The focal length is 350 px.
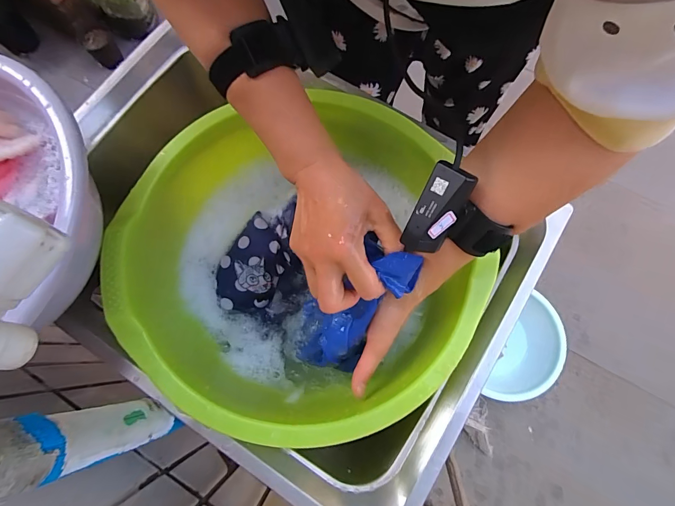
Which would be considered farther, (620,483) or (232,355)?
(620,483)

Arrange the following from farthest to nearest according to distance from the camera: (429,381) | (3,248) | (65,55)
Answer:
(65,55), (429,381), (3,248)

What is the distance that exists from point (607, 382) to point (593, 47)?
1.249 meters

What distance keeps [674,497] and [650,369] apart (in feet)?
1.198

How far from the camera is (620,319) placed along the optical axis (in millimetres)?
1293

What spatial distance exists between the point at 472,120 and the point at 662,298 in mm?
1115

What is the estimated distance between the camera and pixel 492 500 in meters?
0.974

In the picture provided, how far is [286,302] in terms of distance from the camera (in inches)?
19.10

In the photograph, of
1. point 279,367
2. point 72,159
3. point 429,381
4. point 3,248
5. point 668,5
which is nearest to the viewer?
point 3,248

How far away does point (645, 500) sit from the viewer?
1.016m

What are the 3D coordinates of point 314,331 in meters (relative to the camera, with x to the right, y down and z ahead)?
(-0.026, 0.091, 0.406)

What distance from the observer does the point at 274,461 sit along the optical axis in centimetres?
34.6

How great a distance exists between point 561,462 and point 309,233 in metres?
1.164

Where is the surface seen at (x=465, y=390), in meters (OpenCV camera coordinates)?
(0.132, 0.141, 0.357)

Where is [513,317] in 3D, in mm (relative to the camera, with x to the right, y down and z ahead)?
(189, 69, 373)

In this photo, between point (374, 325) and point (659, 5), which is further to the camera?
point (374, 325)

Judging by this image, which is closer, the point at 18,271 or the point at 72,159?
the point at 18,271

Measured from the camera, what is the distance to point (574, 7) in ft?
0.606

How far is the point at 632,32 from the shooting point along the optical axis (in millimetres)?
167

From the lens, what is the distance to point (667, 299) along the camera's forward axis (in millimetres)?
1241

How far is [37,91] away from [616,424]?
1.504m

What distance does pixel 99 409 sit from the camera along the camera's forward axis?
276 mm

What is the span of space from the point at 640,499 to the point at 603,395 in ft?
0.960
